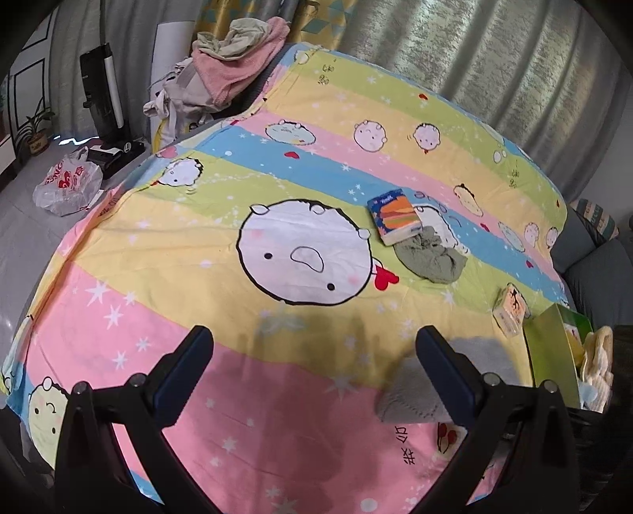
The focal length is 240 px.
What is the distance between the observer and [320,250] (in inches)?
10.18

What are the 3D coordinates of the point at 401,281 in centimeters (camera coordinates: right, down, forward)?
(9.5, 2.5, 26.3)

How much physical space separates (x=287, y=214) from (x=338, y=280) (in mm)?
101

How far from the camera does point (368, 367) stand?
0.614 feet

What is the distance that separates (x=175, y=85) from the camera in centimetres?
36.4

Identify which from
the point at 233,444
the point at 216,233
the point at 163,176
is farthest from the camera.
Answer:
the point at 163,176

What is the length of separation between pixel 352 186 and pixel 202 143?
0.250 metres

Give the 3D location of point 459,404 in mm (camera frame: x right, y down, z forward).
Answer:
(50, 51, 62)

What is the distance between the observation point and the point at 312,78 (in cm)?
44.5

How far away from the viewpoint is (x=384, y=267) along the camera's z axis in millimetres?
270

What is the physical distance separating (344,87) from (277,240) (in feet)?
1.435

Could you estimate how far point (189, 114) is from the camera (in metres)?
0.411

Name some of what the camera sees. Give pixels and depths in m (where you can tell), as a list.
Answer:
- small pale tissue pack (510, 310): 0.249 m
- pink towel (237, 75): 0.408 m
- cream cloth (597, 363)
- crumpled green cloth (431, 257): 0.273 m
- green box (554, 352)
- blue tissue pack (396, 216): 0.280 m

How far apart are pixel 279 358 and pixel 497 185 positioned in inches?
26.64

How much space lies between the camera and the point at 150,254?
18.4 centimetres

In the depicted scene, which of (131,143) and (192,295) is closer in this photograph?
(192,295)

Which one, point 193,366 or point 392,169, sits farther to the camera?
point 392,169

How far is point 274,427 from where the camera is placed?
0.444 ft
